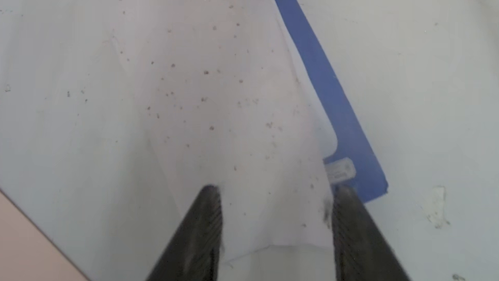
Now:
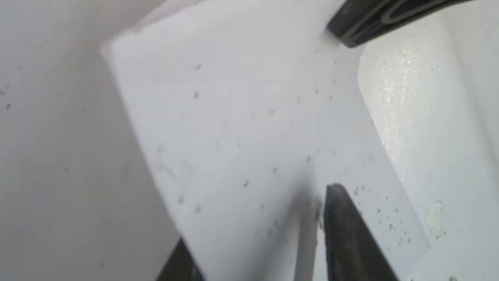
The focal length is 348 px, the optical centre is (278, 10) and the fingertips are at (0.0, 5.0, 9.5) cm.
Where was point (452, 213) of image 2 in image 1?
[458, 196]
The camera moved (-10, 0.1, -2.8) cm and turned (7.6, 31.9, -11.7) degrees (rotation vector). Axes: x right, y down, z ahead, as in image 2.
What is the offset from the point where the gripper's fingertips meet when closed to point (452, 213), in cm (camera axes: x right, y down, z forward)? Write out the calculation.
Same point in image 1: (458, 196)
Lens distortion: small
Without the rotation = (458, 196) rotated by (-7.6, -31.9, 11.7) degrees = (212, 254)
Disparity in x = 212 - 452 = -240 px
Pixels from centre = 212 - 278 = -66 px
Depth = (focal length · move right - pixels from centre · move ahead) / disparity = (348 · (-10) - (-66) · (-2.8)) / (-240) = (-3480 - 184.8) / (-240) = -3664.8 / (-240) = 15.3 cm
Right of the camera ≈ 7.7 cm
Down from the camera ≈ 8.4 cm
Offset = (right, down, depth) - fingertips = (7.7, 8.4, 15.3) - (0.0, 5.0, 9.5) = (7.7, 3.4, 5.8) cm
Would the fingertips close on that exact spot? no
